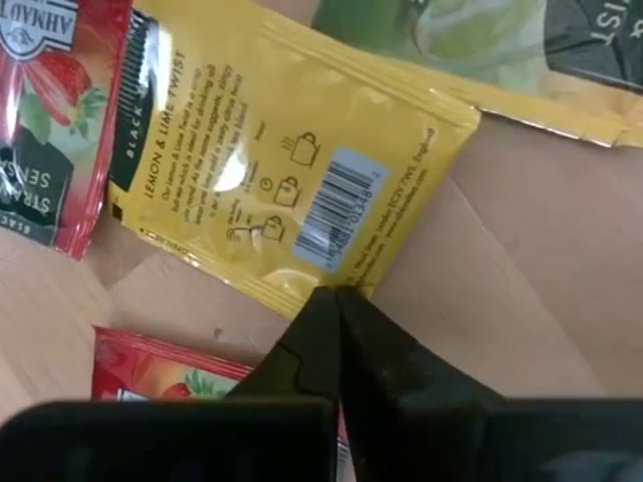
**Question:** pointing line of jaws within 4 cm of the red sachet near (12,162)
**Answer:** no

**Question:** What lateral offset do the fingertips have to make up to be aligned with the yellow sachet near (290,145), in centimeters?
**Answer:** 1.2 cm to the left

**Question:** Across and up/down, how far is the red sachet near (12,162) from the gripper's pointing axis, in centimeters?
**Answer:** 8.2 cm to the left; 3.6 cm up

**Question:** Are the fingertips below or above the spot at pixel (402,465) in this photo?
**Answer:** above

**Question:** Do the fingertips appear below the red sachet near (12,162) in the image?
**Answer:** yes

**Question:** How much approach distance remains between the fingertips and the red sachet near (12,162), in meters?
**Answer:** ~0.012 m

